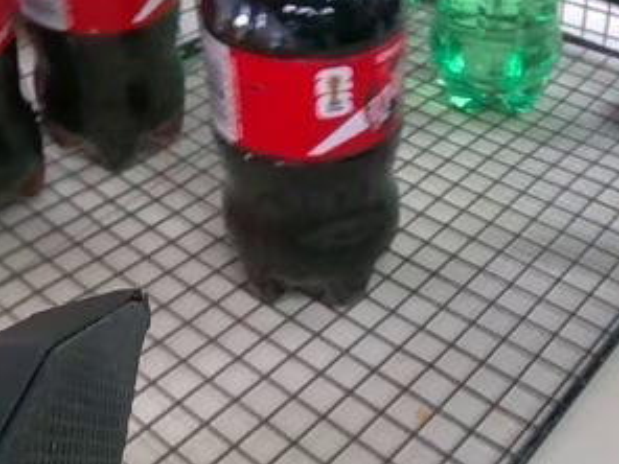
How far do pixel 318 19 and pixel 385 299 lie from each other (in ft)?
0.372

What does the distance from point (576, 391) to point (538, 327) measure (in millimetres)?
31

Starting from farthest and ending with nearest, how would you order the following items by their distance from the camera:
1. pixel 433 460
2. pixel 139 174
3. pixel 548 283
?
pixel 139 174
pixel 548 283
pixel 433 460

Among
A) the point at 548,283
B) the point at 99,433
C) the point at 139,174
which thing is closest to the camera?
the point at 99,433

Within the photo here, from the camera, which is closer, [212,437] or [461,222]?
[212,437]

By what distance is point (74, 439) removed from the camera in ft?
0.263

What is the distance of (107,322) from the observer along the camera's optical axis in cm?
9.1

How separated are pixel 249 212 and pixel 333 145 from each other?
0.122ft

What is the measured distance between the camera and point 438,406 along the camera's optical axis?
25.8 centimetres

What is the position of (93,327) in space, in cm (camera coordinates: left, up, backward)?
(2.2, -1.0, -8.7)

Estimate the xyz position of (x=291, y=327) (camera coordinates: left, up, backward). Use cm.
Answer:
(0.6, -3.3, -28.6)

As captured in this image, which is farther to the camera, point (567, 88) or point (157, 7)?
point (567, 88)

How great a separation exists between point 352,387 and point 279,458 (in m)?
0.034

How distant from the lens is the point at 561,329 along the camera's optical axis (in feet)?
0.923

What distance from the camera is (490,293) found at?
29.6 cm

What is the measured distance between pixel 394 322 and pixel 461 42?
0.141 m

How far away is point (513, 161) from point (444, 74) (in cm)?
5.5

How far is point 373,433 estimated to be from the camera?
251 mm

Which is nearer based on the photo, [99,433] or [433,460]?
[99,433]

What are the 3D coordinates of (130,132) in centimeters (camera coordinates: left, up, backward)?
(7.3, 4.1, -34.3)

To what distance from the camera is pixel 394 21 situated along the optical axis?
0.760 feet

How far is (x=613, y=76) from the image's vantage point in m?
0.411

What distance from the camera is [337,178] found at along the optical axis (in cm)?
24.6
